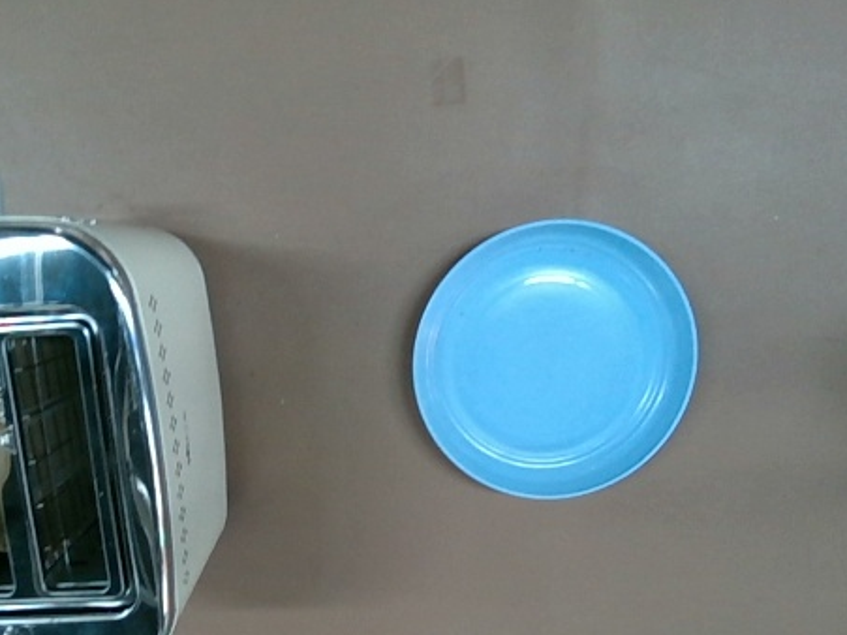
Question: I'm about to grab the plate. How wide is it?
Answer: It measures about 7.8 in.

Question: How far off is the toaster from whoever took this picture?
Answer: Maybe 13.8 in.

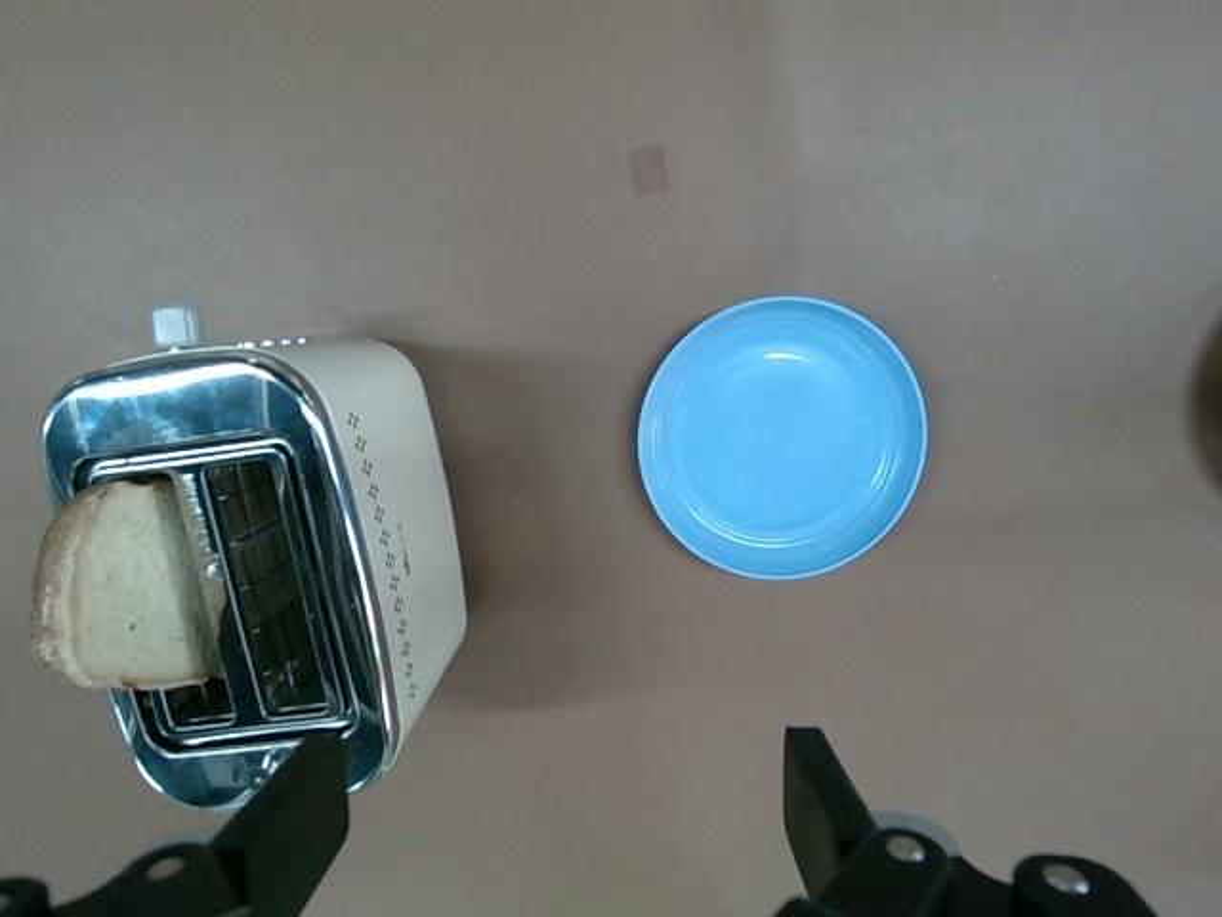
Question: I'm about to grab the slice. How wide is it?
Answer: It measures about 2.9 in.

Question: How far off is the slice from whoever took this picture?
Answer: Maybe 13.7 in.

